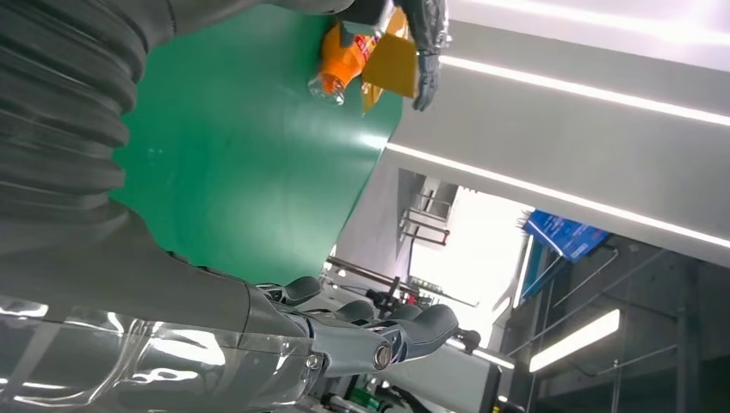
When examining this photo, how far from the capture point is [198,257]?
1.592 feet

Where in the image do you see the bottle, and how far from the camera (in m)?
(338, 62), 0.564 m

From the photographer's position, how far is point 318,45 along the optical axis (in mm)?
589

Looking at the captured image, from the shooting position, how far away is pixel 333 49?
560 mm
